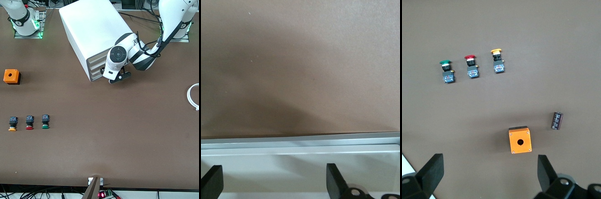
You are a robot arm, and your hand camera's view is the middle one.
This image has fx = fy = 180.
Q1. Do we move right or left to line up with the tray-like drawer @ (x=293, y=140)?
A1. right

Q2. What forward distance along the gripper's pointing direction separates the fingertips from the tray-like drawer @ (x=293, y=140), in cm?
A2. 4.8 cm

